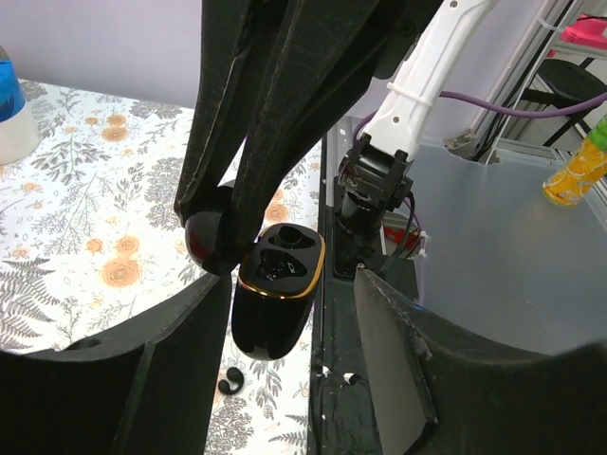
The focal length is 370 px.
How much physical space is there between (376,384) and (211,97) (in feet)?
0.307

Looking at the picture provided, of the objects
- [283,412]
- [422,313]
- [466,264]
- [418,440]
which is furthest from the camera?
[466,264]

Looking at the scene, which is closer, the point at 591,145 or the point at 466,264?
the point at 466,264

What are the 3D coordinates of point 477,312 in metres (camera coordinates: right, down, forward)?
(0.241, 0.108, 0.491)

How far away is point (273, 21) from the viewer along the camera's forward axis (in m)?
0.089

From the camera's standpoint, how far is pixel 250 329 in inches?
4.12

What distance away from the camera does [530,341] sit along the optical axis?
47.3 centimetres

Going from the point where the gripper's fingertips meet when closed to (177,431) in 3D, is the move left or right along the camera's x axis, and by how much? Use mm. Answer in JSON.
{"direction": "left", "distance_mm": 26}

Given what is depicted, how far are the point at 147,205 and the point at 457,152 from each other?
0.582 meters

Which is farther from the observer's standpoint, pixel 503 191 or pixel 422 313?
pixel 503 191

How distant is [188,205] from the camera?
106 millimetres

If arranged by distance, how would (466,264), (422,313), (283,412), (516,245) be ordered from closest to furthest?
(422,313), (283,412), (466,264), (516,245)

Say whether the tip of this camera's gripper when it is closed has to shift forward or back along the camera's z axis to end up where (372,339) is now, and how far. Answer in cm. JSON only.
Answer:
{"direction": "back", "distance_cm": 3.2}

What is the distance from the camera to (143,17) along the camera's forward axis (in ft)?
2.020

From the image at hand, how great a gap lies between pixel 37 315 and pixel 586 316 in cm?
69.6

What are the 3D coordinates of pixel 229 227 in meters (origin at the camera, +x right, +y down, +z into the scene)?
(-0.019, -0.001, 0.105)

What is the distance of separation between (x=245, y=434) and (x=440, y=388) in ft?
1.111

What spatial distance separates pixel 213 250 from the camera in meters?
0.100

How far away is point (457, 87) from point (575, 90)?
43.74 inches

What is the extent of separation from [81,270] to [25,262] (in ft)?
0.212

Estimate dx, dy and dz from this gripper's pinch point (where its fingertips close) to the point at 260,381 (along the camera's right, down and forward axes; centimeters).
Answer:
(-3.6, 13.8, 23.5)

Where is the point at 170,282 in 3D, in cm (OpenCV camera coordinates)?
(-15.0, 6.2, 44.4)

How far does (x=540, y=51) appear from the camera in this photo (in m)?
0.590

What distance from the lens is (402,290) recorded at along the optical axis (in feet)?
1.612

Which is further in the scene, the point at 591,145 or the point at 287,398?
the point at 591,145

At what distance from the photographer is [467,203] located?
0.637 metres

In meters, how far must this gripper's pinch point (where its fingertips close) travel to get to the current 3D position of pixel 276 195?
0.431
